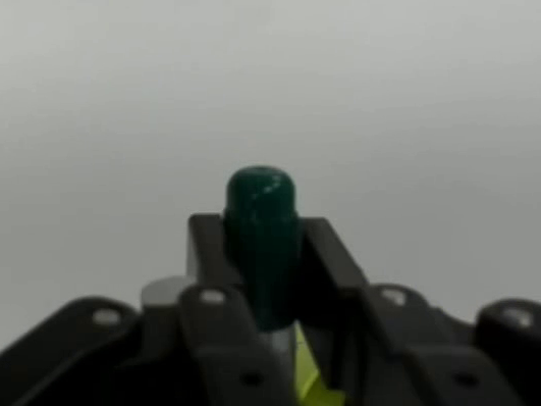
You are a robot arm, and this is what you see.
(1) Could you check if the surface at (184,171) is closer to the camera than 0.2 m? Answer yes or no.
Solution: No
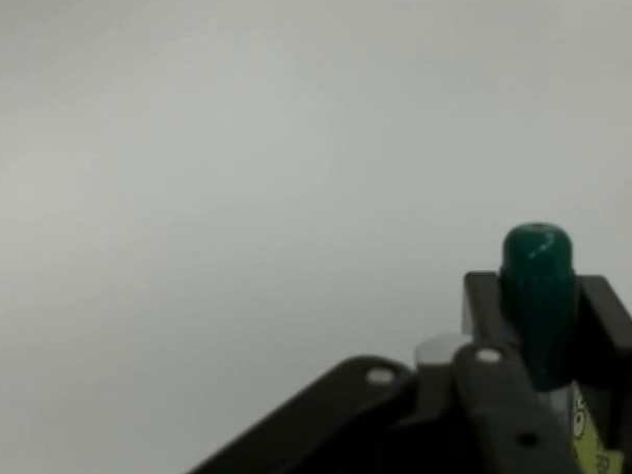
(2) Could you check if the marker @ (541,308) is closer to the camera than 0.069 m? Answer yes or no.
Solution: No
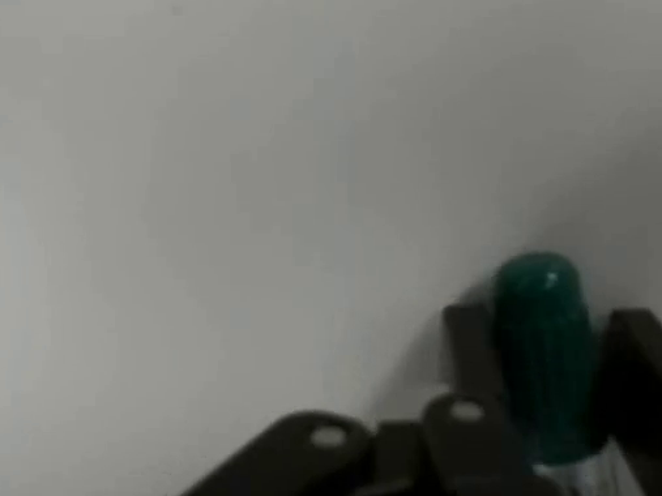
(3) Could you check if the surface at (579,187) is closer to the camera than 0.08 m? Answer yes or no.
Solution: No
